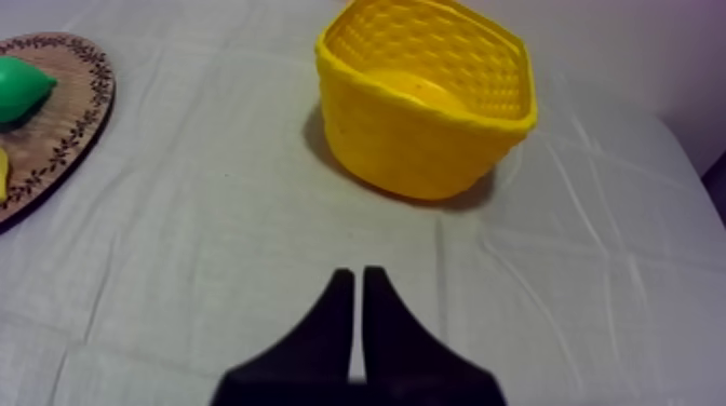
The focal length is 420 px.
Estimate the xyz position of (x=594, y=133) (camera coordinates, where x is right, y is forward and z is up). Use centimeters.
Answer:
(31.0, 53.0, 10.1)

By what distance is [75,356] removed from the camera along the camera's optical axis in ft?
0.645

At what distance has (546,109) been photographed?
52.4 cm

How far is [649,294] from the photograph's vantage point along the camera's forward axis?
0.365 metres

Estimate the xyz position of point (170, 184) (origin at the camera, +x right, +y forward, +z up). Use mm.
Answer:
(-157, 295, 16)

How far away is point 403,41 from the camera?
1.438 ft

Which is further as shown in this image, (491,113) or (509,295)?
(491,113)

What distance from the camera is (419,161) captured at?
308mm

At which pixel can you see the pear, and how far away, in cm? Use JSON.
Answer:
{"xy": [21, 90], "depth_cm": 26.5}

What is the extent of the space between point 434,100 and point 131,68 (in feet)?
1.086

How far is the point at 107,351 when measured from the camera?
20.7 cm

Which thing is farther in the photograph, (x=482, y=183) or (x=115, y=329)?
(x=482, y=183)

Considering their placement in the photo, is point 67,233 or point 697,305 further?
point 697,305

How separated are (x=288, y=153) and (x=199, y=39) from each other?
20.6 centimetres

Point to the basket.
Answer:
(427, 91)

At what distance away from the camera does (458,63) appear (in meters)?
0.445

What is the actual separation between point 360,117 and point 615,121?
0.492 m

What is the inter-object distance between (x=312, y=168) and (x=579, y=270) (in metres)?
0.259

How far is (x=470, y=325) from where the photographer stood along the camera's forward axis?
29.1cm
